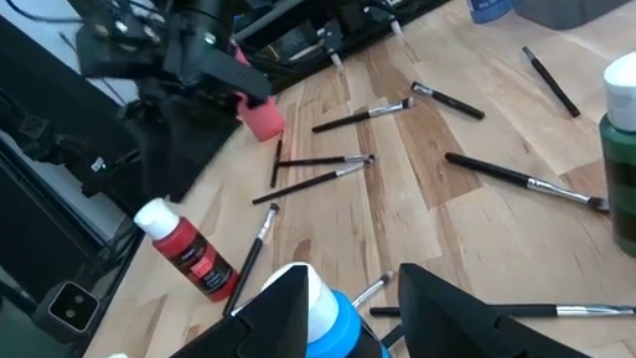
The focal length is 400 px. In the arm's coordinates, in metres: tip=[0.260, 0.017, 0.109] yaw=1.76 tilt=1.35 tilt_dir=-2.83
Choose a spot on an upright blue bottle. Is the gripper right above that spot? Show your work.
Upright blue bottle: at (344, 351)
Spot straight below the gripper: below the picture
Offset right in the picture ≈ -0.035 m
Offset up in the picture ≈ 0.026 m
Picture right, in the arm's axes = (cos(yaw), sin(yaw)) = (cos(1.76), sin(1.76)) = (-0.188, 0.982)
Picture up, in the arm's axes = (-sin(yaw), cos(yaw)) = (-0.982, -0.188)
Move = offset right × picture right + offset up × picture up = -0.035 × (-0.188, 0.982) + 0.026 × (-0.982, -0.188) = (-0.019, -0.039) m
New position = tip + move = (0.260, 0.017) + (-0.019, -0.039) = (0.241, -0.022) m
Length of the move = √((-0.019)² + (-0.039)²) = 0.043 m
Lined up (within 0.02 m)? 0.043 ≥ 0.02, so no
